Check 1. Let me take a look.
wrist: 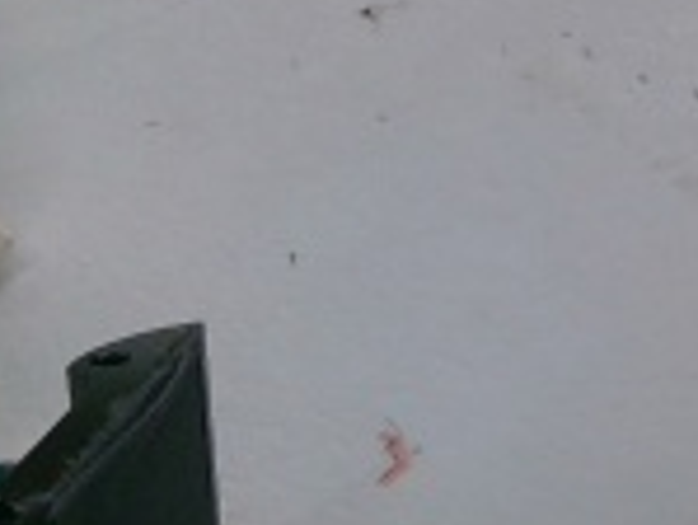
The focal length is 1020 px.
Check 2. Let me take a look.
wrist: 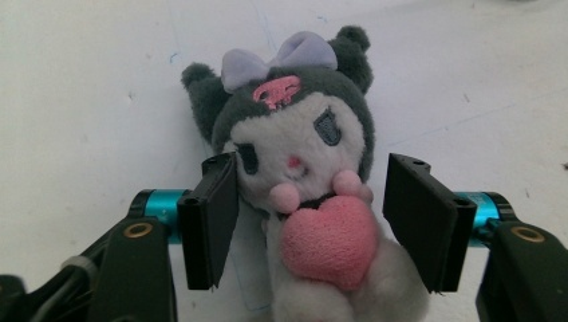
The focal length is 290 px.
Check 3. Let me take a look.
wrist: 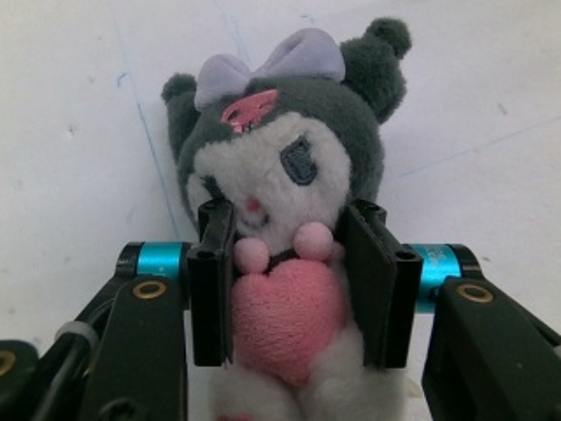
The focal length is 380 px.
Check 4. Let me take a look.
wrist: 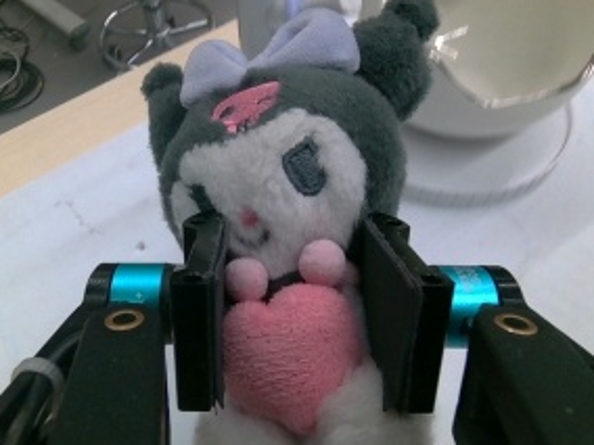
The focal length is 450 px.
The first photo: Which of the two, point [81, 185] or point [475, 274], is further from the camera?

Probably point [81, 185].

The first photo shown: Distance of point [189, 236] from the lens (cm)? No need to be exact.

About 22 cm.

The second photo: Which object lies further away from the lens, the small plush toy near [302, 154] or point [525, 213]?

Point [525, 213], I'd say.

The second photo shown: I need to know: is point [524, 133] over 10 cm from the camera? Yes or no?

yes

